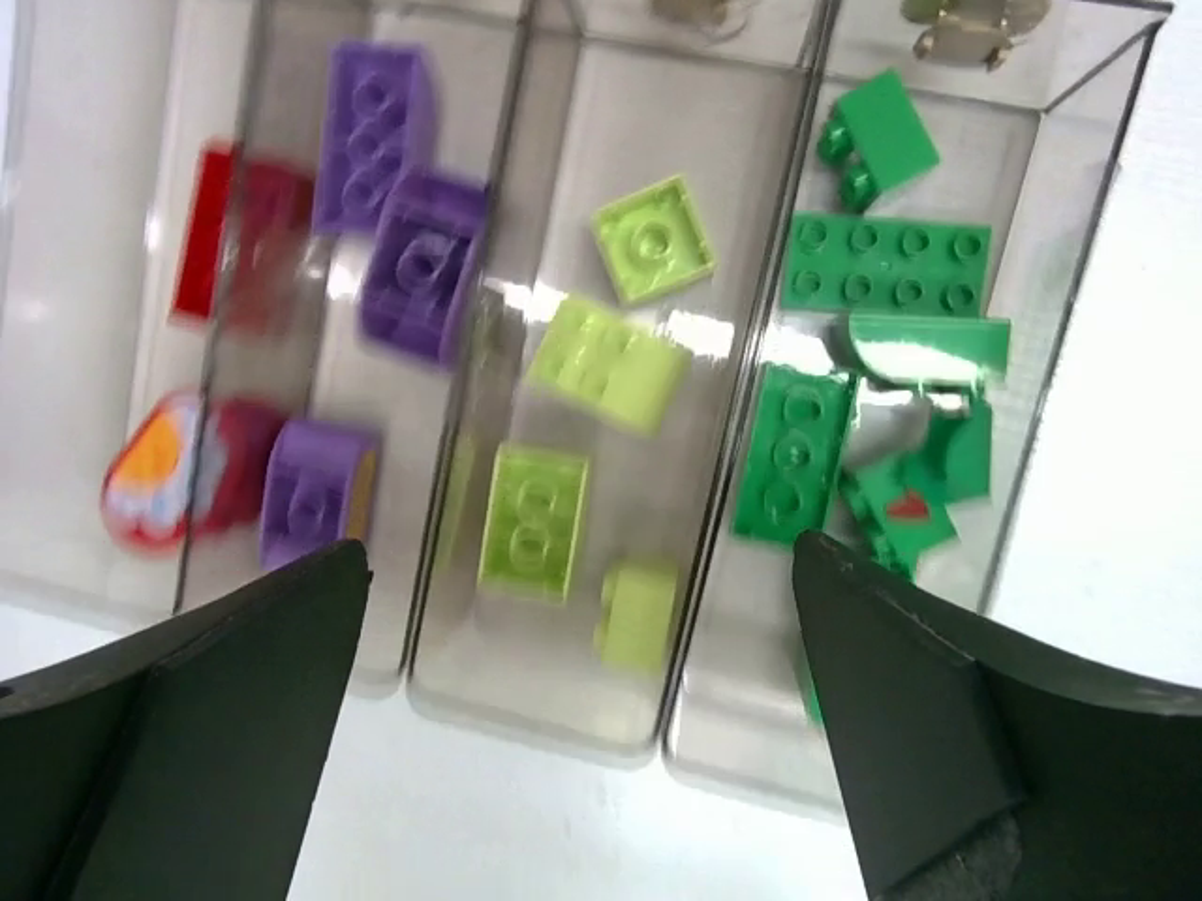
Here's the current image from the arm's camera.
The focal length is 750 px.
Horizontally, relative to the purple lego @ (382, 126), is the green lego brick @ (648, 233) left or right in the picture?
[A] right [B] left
A

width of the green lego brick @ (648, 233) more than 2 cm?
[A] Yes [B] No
A

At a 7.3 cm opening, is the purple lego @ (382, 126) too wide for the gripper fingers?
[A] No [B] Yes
A

